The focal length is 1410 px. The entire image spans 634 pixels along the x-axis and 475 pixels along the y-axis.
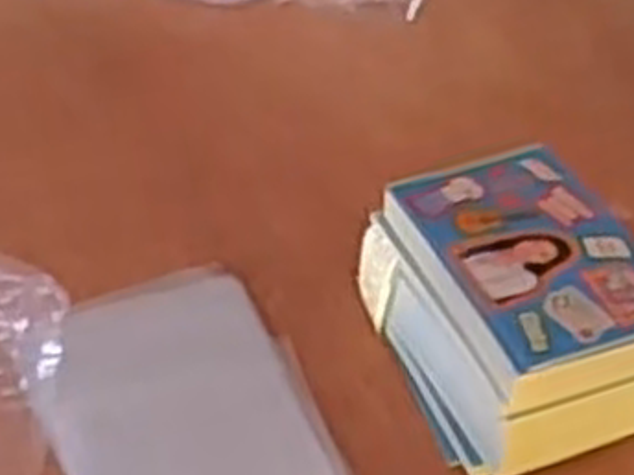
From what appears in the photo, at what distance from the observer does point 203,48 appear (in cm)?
62.4

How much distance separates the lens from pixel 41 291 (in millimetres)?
440

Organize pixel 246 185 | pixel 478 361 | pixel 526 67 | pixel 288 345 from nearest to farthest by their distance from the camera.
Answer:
pixel 478 361
pixel 288 345
pixel 246 185
pixel 526 67

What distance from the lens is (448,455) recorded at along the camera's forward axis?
0.44 meters

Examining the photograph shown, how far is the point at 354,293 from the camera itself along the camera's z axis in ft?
1.61

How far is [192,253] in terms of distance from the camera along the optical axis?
0.52 meters

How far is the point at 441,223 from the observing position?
44.3 centimetres

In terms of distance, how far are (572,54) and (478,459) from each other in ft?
0.82

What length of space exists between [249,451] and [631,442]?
12.0cm

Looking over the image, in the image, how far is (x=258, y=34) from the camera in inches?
24.72

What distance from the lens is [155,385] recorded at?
46.0cm

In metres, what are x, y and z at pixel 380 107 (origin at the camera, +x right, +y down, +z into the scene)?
(0.027, -0.054, 0.589)

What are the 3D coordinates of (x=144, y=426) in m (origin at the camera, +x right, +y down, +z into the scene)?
(-0.053, 0.059, 0.446)

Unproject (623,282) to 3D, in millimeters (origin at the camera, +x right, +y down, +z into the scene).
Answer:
(94, 14, 425)

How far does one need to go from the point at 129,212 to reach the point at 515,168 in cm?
15.4

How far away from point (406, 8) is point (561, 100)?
87mm

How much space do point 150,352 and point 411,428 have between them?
0.09 metres

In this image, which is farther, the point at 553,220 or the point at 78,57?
the point at 78,57

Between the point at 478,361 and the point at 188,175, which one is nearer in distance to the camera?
the point at 478,361

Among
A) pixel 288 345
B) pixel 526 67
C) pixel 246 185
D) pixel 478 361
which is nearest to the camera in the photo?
pixel 478 361

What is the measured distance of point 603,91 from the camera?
598 mm

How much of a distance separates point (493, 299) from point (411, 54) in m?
0.23
